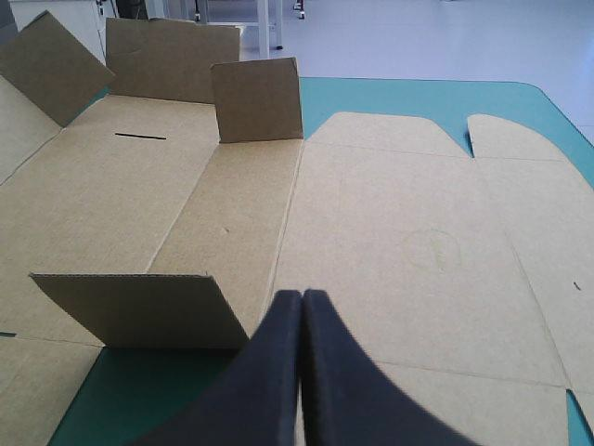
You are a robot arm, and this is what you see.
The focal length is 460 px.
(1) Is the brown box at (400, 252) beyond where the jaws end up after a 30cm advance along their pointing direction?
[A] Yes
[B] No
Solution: [B]
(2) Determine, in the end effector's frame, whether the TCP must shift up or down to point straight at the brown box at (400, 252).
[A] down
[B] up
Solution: [A]
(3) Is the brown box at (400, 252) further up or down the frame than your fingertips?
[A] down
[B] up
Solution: [B]
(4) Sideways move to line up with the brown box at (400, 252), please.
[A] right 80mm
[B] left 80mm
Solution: [A]
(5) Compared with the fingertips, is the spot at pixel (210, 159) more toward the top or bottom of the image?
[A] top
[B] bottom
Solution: [A]
